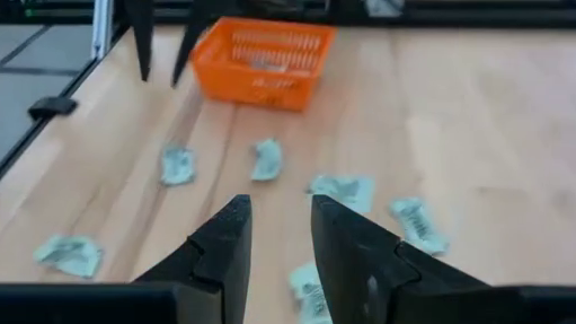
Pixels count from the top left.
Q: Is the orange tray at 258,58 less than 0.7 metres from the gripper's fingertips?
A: Yep
